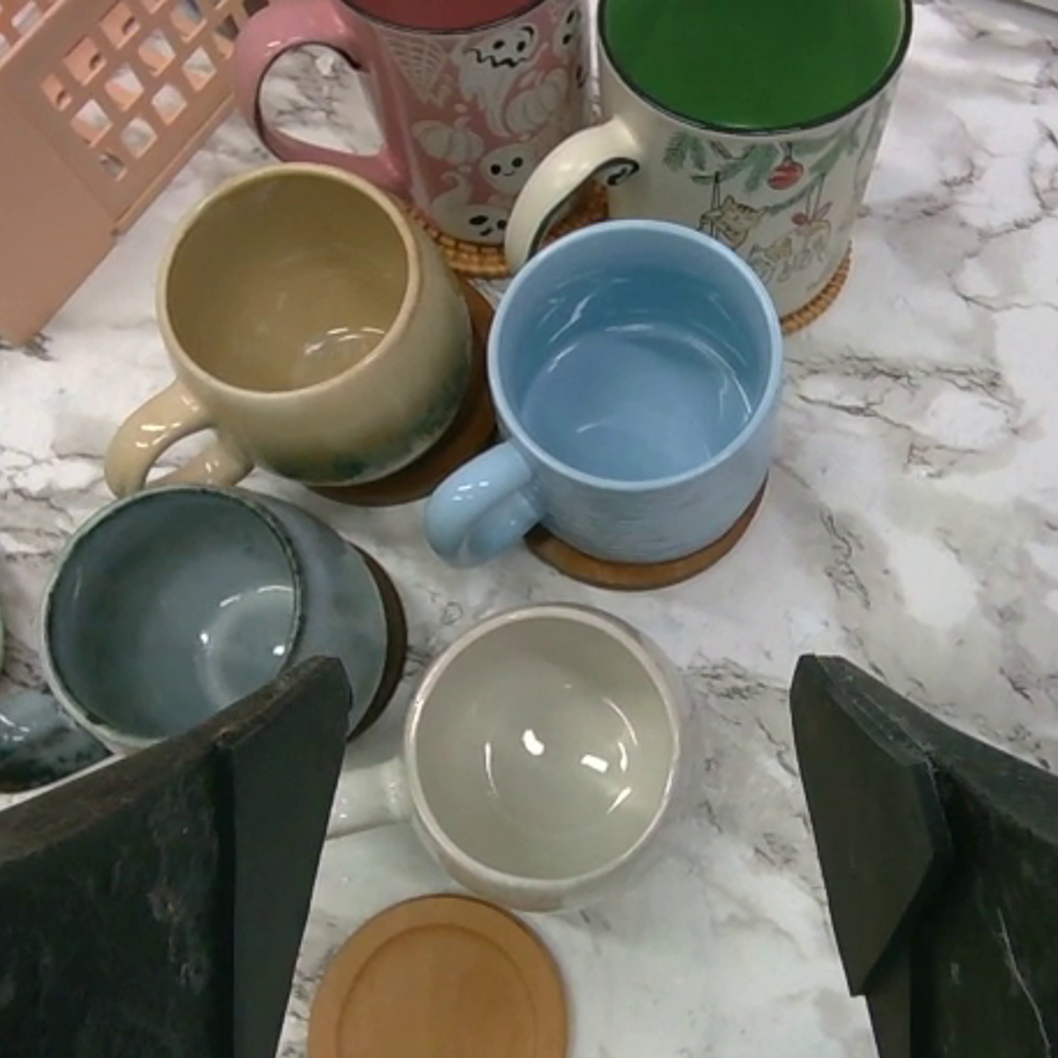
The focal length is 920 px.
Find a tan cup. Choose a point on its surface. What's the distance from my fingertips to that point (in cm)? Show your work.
Where the fingertips would meet: pixel (569, 672), depth ≈ 14.9 cm
Tan cup: pixel (316, 329), depth ≈ 36.0 cm
Forward = object depth - fingertip depth = 36.0 - 14.9 = 21.1 cm
Right of the fingertips ≈ -11.0 cm
Down from the fingertips ≈ -10.9 cm
Distance = √(forward² + right² + down²) = √(21.1² + (-11.0)² + (-10.9)²) = 26.2 cm
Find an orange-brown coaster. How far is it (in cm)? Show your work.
Location: (438, 1005)
Edges: (313, 1003), (566, 1003)
Span in the image = 566 - 313 = 253 px
Real span ≈ 8.8 cm
Depth = focal length × real span / span in the image = 920 × 8.8 / 253 = 32.0 cm
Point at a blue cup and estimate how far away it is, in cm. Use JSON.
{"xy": [635, 341], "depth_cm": 35.5}
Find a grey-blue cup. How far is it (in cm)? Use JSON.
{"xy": [186, 591], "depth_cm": 32.5}
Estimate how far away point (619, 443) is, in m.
0.365
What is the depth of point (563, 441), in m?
0.365
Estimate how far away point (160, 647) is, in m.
0.319
